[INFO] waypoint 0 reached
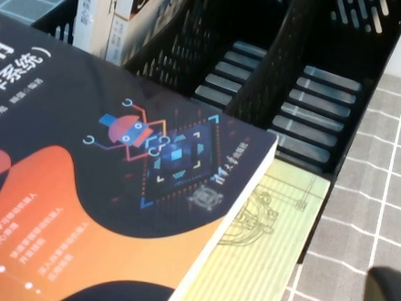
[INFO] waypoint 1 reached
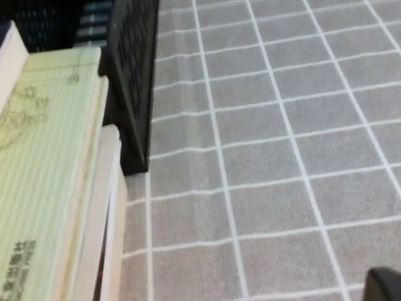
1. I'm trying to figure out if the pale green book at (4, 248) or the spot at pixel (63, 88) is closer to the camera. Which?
pale green book at (4, 248)
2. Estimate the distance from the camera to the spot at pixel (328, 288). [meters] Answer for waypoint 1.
0.290
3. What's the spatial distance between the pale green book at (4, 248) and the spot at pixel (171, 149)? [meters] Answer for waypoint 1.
0.200
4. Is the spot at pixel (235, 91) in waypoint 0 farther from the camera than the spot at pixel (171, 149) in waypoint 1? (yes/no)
Yes
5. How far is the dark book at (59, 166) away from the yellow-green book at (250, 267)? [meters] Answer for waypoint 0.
0.115
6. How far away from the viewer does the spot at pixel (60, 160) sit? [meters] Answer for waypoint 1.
0.223
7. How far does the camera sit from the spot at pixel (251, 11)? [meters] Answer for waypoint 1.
0.512
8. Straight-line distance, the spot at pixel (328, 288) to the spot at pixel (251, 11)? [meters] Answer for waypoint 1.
0.299
